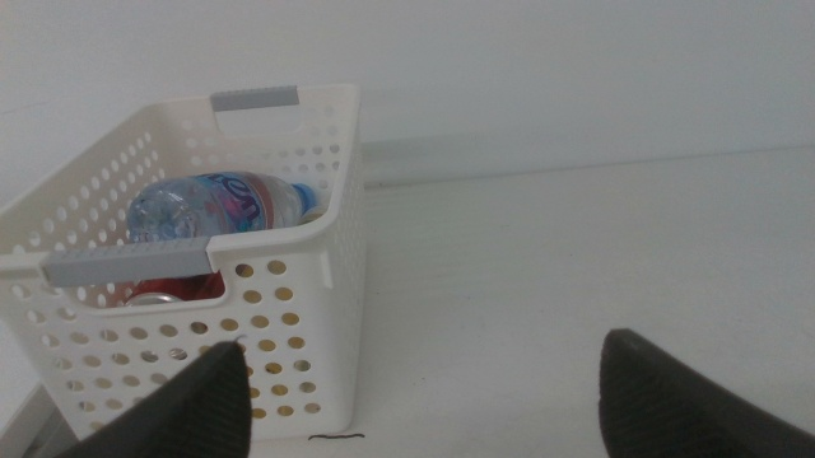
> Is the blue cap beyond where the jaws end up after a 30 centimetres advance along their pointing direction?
yes
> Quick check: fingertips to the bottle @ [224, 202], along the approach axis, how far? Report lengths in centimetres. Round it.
25 centimetres
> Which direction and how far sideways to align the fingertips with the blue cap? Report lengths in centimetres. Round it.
9 centimetres to the left
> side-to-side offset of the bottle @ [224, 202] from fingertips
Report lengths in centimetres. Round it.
12 centimetres to the left
